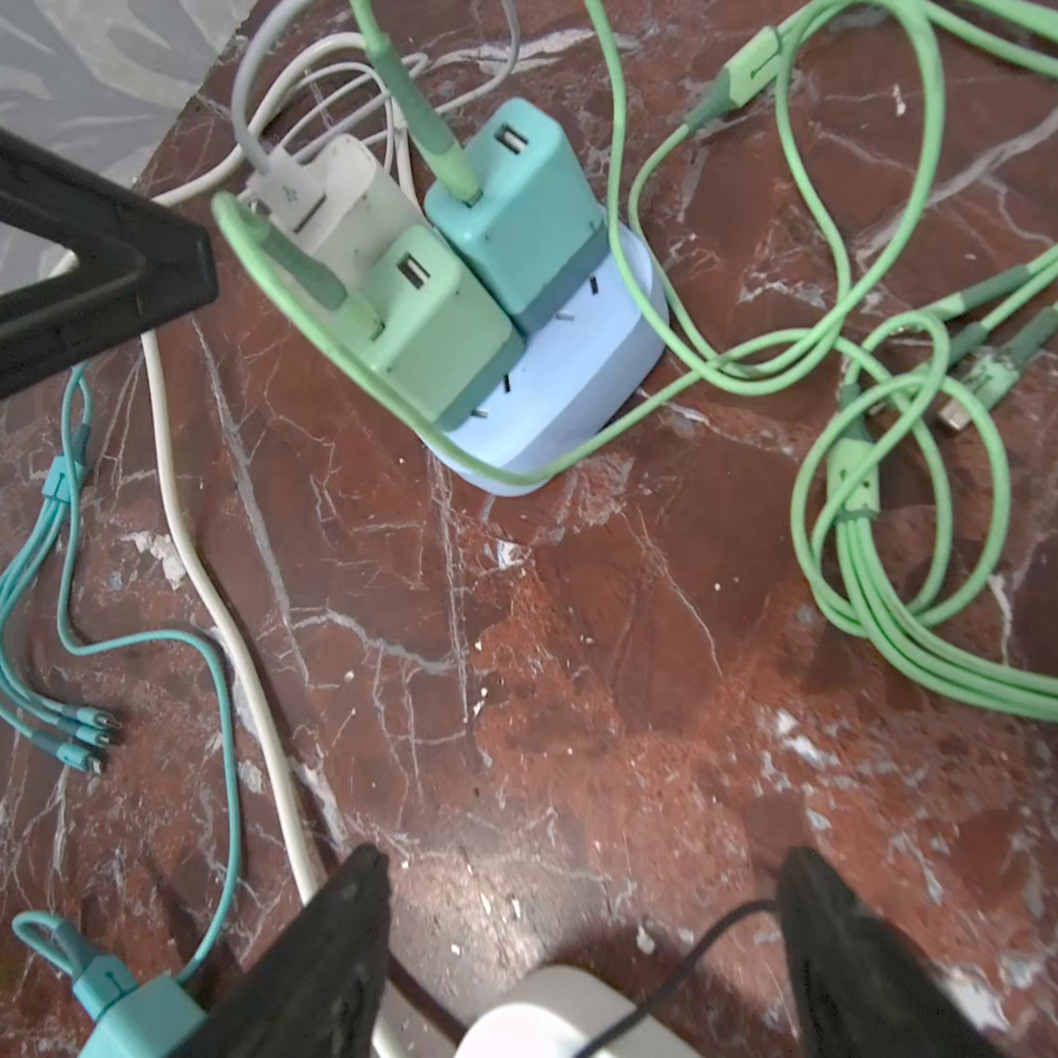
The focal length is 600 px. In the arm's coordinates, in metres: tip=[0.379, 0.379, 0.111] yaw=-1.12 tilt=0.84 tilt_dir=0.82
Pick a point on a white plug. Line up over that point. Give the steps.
White plug: at (589, 358)
Spot straight below the gripper: (690, 804)
Gap right in the picture ~ -0.018 m
Gap up in the picture ~ 0.128 m
Picture right, in the arm's axes = (cos(yaw), sin(yaw)) = (cos(-1.12), sin(-1.12)) = (0.436, -0.900)
Picture up, in the arm's axes = (-sin(yaw), cos(yaw)) = (0.900, 0.436)
Move = gap right * picture right + gap up * picture up = -0.018 * (0.436, -0.900) + 0.128 * (0.900, 0.436) = (0.107, 0.072) m
Goal = tip + move = (0.379, 0.379) + (0.107, 0.072) = (0.486, 0.451) m
Length of the move = sqrt(0.107**2 + 0.072**2) = 0.129 m
Lined up to begin with (within 0.02 m)? 0.129 >= 0.02, so no
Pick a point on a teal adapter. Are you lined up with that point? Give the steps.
Teal adapter: at (530, 236)
Spot straight below the gripper: (690, 804)
Gap right in the picture ~ -0.024 m
Gap up in the picture ~ 0.147 m
Picture right, in the arm's axes = (cos(yaw), sin(yaw)) = (cos(-1.12), sin(-1.12)) = (0.436, -0.900)
Picture up, in the arm's axes = (-sin(yaw), cos(yaw)) = (0.900, 0.436)
Move = gap right * picture right + gap up * picture up = -0.024 * (0.436, -0.900) + 0.147 * (0.900, 0.436) = (0.122, 0.086) m
Goal = tip + move = (0.379, 0.379) + (0.122, 0.086) = (0.501, 0.465) m
Length of the move = sqrt(0.122**2 + 0.086**2) = 0.149 m
Lined up (within 0.02 m)? 0.149 >= 0.02, so no
